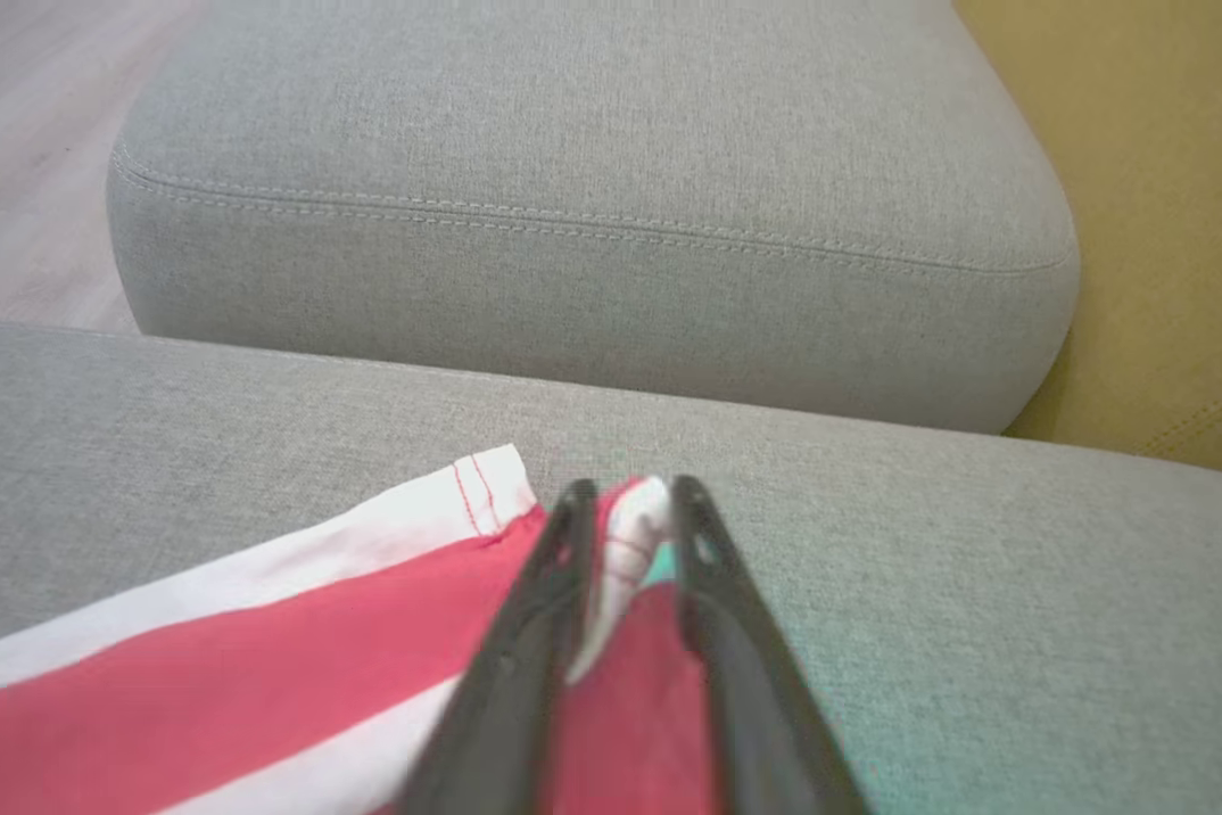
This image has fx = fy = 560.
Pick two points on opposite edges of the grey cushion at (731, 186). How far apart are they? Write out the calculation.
Actual span ≈ 50.5 cm
Edge pixels: (130, 115), (1073, 227)
Apparent span = √((1073 − 130)² + (227 − 115)²) = 950 px
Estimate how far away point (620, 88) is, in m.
0.278
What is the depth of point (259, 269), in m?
0.273
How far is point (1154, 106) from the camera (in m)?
0.309
